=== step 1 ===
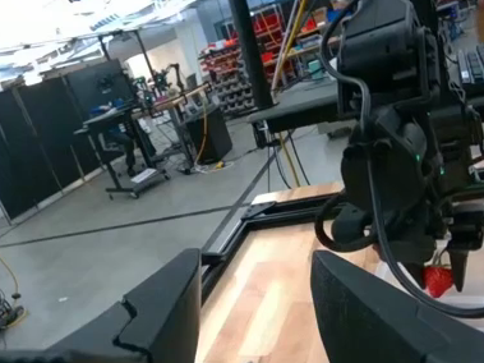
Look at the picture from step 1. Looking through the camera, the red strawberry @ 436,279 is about 1.3 feet away.
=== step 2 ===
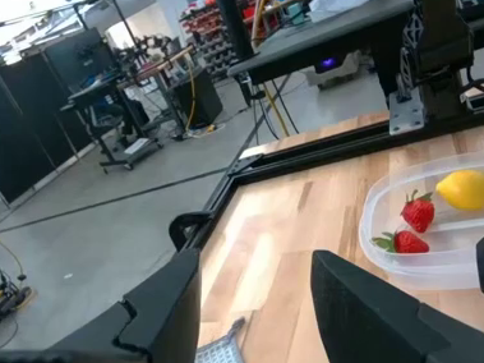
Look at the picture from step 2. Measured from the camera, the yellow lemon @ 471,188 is 1.5 feet away.
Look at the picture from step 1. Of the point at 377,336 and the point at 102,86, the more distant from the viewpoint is the point at 102,86.
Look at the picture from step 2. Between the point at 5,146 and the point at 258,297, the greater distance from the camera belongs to the point at 5,146.
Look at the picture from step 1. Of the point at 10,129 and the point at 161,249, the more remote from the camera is the point at 10,129.
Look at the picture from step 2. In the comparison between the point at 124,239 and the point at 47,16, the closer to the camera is the point at 124,239.
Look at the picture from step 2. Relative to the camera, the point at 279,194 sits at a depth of 2.7 feet.
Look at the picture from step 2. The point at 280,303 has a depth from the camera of 1.7 feet.
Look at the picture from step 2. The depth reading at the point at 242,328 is 1.7 feet.
